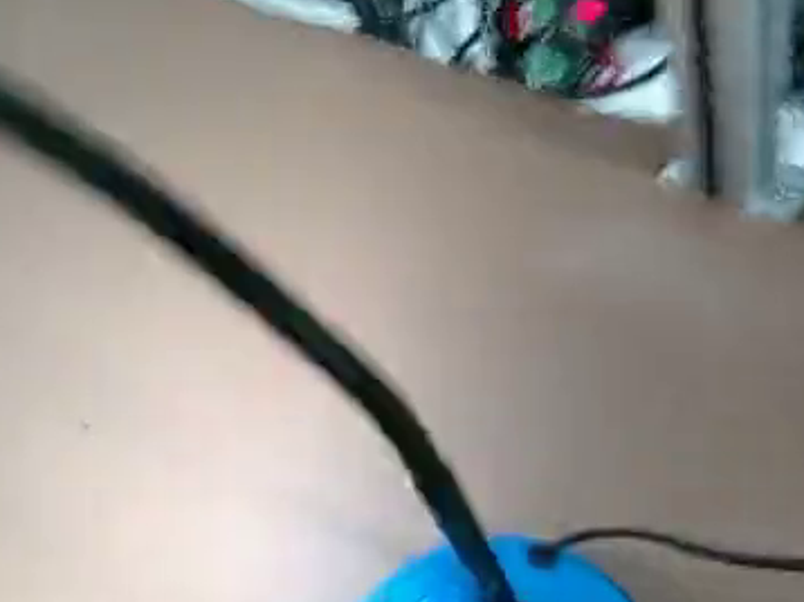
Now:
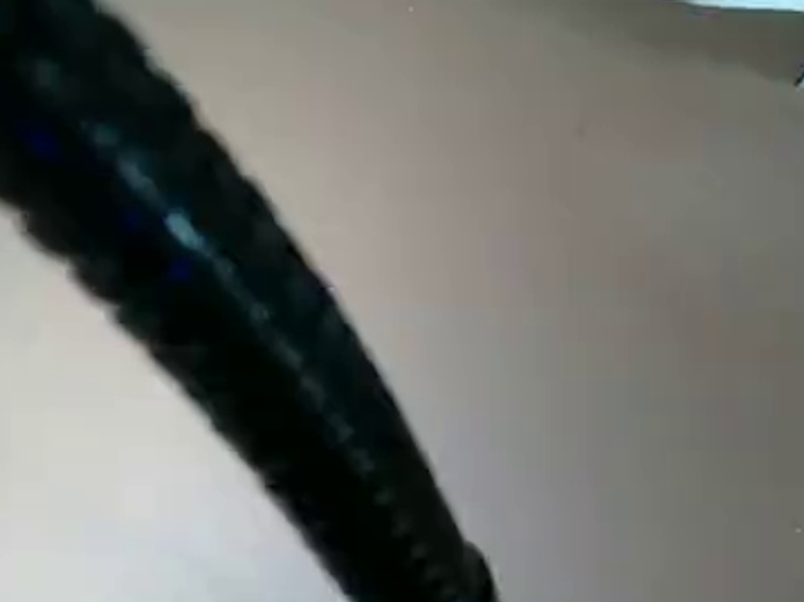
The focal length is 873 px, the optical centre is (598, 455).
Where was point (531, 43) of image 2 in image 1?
[489, 146]
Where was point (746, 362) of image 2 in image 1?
[620, 363]
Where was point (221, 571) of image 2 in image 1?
[323, 500]
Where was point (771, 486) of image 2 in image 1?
[631, 435]
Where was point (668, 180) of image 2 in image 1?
[577, 245]
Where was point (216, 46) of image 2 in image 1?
[276, 152]
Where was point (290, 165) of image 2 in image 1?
[337, 241]
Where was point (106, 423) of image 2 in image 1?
[243, 418]
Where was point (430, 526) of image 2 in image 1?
[435, 458]
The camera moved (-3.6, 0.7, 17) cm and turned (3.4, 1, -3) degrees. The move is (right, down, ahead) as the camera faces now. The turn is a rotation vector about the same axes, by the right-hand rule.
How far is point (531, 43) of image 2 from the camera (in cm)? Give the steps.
Match in image 1: (489, 146)
Lens distortion: small
With the camera's turn undone = (489, 146) rotated by (-3.4, -1, 3) degrees = (490, 197)
Parallax in y = 197 − 43 = 154 px
Pixels from centre = 197 − 455 = -258 px
Depth = (focal length × move down − pixels from centre × move ahead) / parallax = (873 × 0.7 − (-258) × 17) / 154 = (611.1 − (-4386)) / 154 = 4997.1 / 154 = 32.4 cm
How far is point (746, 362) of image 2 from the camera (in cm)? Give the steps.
Match in image 1: (620, 363)
Lens distortion: small
With the camera's turn undone = (620, 363) rotated by (-3.4, -1, 3) degrees = (608, 416)
Parallax in x = 608 − 746 = -138 px
Pixels from centre = 608 − 598 = 10 px
Depth = (focal length × move right − pixels from centre × move ahead) / parallax = (873 × (-3.6) − 10 × 17) / (-138) = (-3142.8 − 170) / (-138) = -3312.8 / (-138) = 24.0 cm
